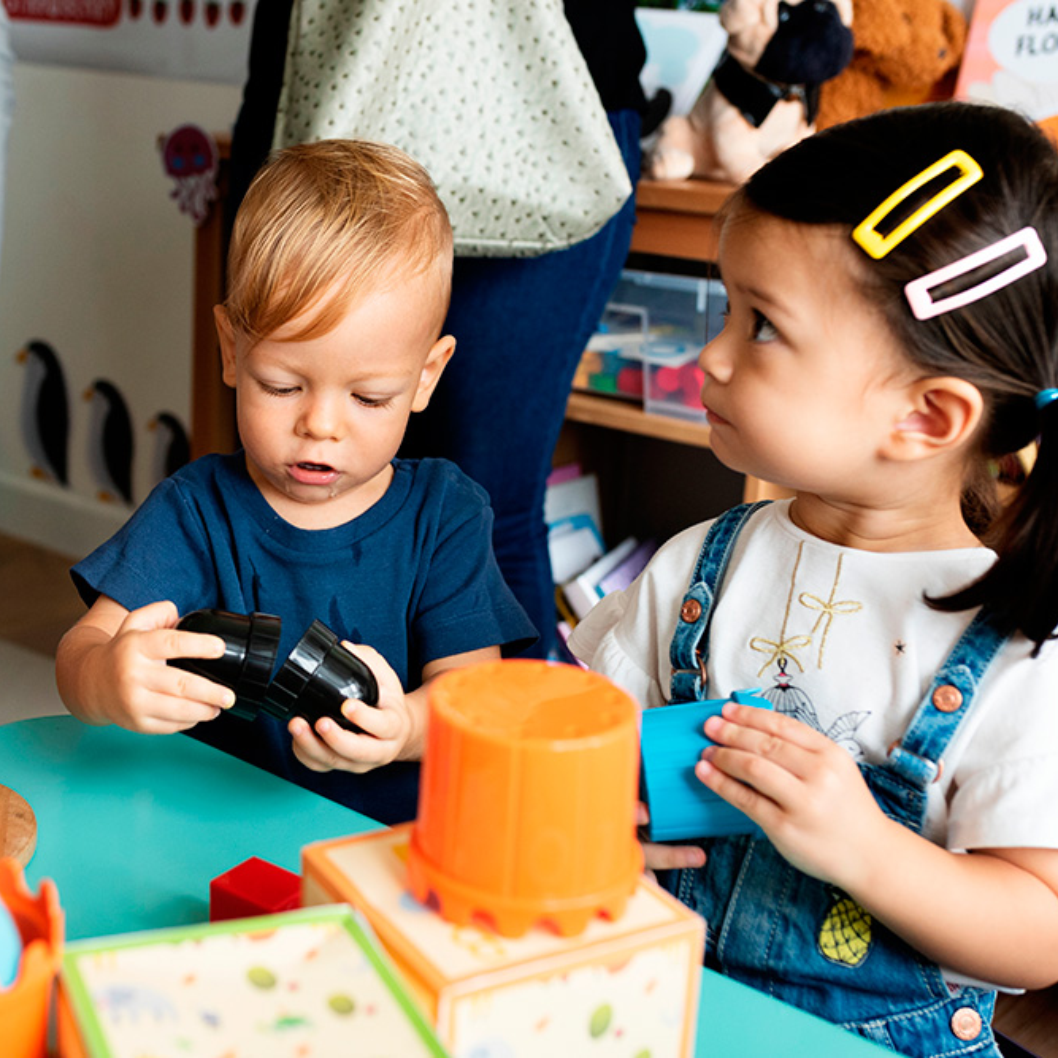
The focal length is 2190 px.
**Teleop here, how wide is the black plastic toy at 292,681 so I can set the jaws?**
4.5 cm

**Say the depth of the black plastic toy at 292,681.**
93.6 cm

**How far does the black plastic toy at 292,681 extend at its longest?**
9.3 cm

